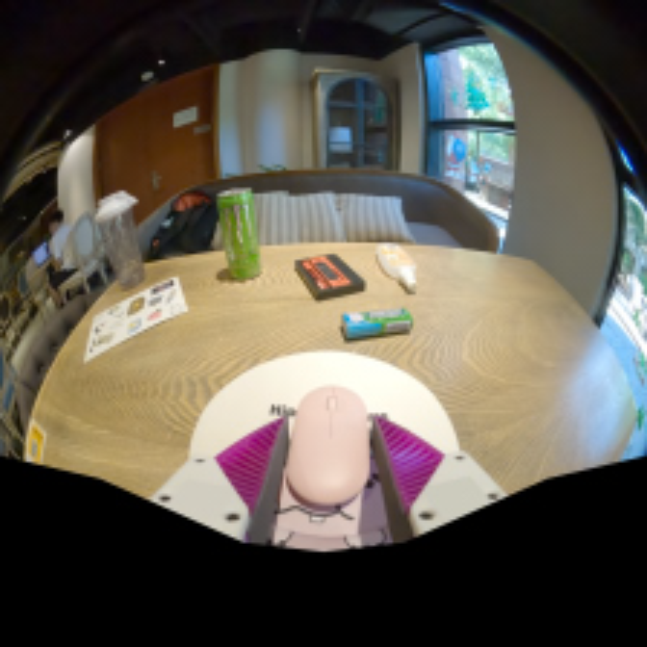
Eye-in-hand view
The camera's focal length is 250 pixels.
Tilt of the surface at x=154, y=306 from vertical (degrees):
90
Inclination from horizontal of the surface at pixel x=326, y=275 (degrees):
1
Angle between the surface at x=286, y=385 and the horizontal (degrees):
1
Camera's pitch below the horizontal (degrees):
39
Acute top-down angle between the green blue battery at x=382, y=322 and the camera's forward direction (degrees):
84
